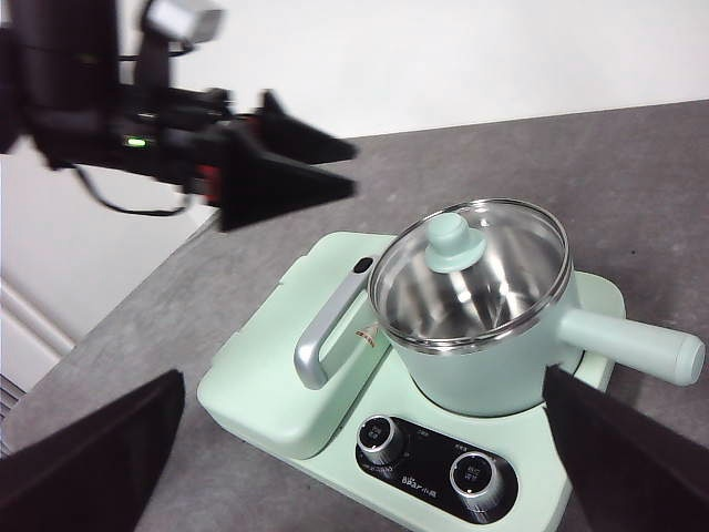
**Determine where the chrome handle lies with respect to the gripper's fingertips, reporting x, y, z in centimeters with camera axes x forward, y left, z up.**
(30.1, 4.9, -5.1)

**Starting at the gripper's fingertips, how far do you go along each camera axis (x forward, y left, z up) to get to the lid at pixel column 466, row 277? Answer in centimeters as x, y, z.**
(24.9, -7.6, 2.0)

